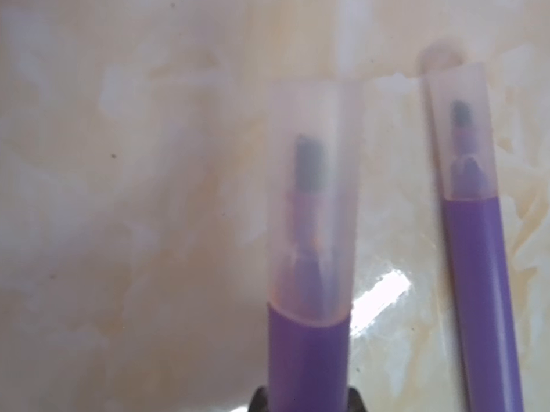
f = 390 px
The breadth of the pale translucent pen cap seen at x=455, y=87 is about 17 millimetres.
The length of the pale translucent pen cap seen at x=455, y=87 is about 39 millimetres.
